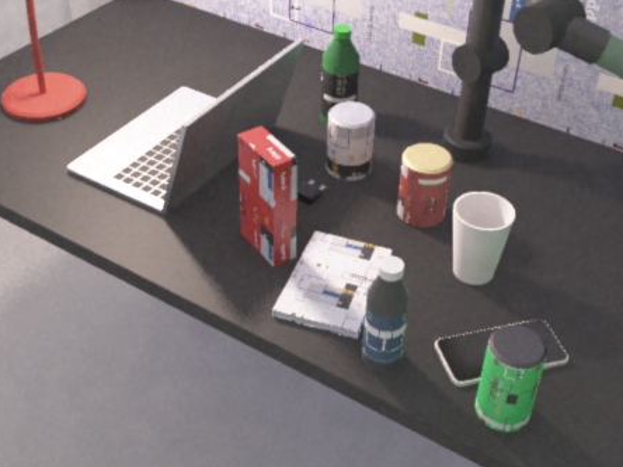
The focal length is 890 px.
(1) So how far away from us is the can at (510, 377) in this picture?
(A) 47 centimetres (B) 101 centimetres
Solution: B
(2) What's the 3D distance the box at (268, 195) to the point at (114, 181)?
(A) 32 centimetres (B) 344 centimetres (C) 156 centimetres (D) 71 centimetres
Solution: A
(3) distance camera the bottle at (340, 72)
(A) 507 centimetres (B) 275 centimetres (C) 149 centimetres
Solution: C
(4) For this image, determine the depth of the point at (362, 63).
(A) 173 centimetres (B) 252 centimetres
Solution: A
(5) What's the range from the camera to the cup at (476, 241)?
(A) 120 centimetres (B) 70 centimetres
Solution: A
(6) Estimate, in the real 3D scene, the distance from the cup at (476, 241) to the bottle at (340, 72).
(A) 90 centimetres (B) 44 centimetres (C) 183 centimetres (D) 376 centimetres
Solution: B
